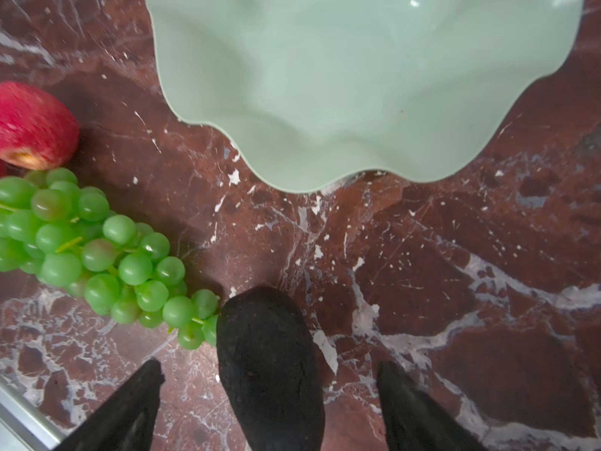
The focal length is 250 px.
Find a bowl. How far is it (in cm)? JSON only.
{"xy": [339, 88], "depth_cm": 19.0}
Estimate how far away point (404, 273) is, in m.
0.172
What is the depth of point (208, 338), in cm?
16.7
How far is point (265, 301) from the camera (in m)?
0.138
